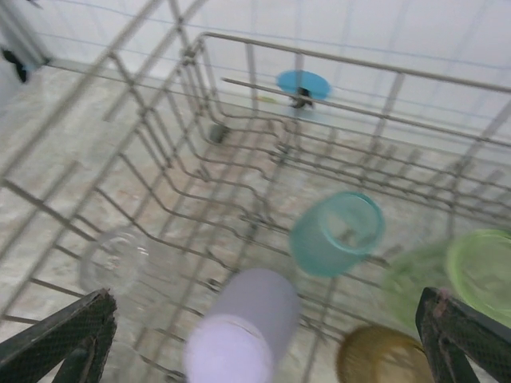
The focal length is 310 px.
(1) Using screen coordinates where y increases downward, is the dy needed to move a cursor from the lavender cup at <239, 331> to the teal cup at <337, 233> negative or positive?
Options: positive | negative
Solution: negative
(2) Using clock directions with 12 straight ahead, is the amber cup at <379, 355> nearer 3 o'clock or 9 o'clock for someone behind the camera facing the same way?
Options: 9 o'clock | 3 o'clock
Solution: 3 o'clock
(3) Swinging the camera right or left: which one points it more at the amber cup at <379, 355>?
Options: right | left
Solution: right
